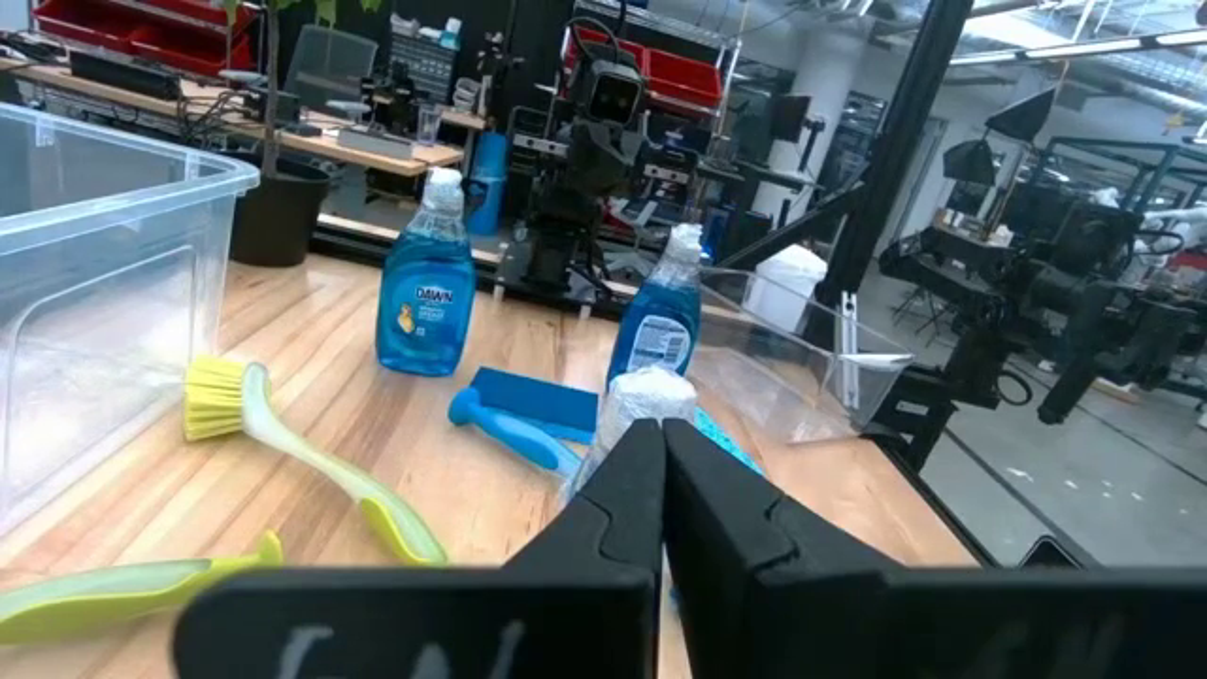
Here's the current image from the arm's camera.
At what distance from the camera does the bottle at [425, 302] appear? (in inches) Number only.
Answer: 19.2
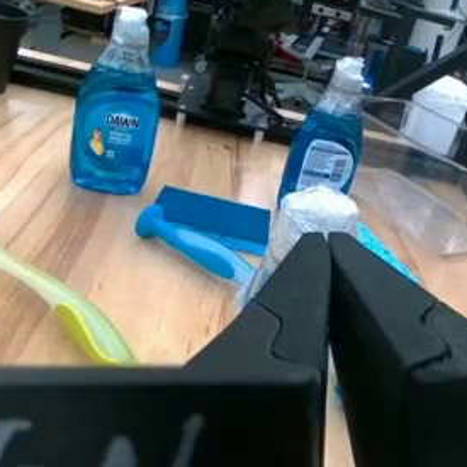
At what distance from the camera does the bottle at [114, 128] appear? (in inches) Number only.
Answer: 19.1
